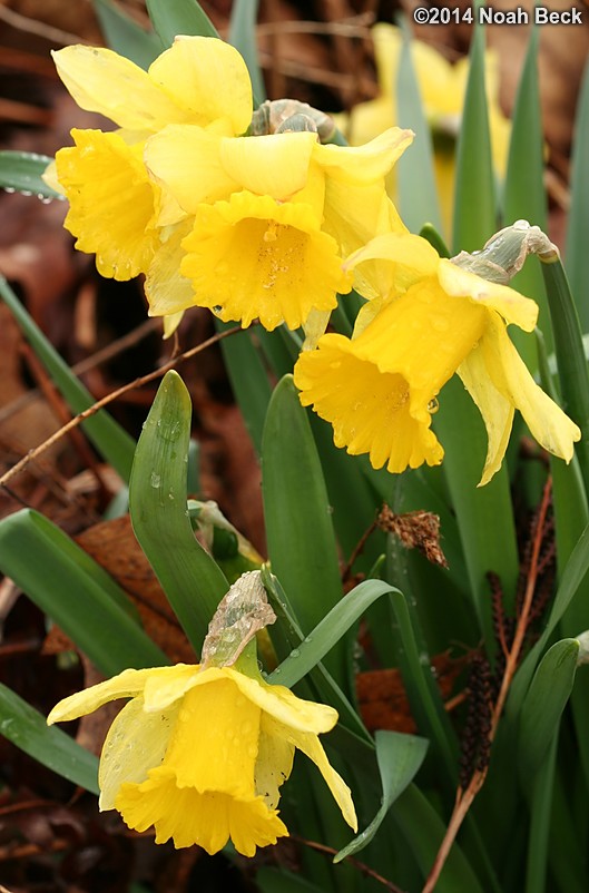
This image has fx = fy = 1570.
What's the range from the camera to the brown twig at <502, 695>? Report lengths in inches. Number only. 17.7
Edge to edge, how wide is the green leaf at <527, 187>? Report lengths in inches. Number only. 0.5
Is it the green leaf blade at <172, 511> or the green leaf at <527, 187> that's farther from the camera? green leaf
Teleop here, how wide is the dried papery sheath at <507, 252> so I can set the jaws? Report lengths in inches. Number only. 0.4
